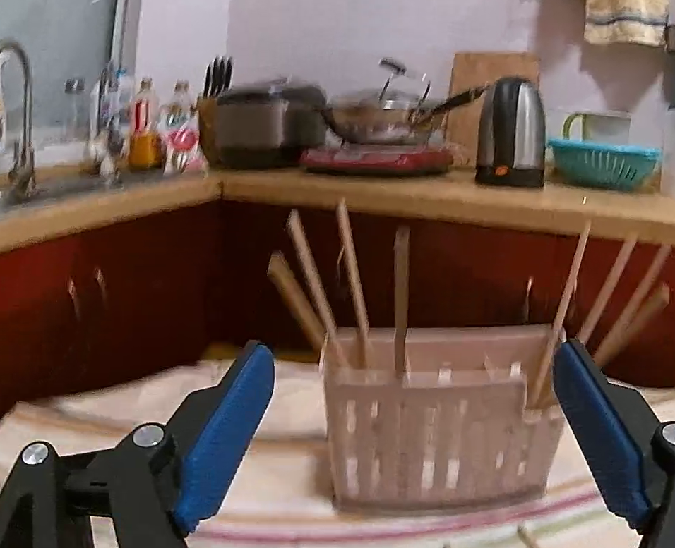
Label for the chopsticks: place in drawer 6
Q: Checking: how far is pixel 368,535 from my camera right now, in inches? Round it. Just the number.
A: 12
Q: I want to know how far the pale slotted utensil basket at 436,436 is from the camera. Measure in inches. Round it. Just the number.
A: 11
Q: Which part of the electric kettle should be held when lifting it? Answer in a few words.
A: Its handle
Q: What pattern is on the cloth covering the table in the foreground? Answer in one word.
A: Stripes
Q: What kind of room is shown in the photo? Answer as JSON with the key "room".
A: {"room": "kitchen"}
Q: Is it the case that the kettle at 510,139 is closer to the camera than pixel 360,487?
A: No.
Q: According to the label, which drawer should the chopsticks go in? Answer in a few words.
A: Drawer 6
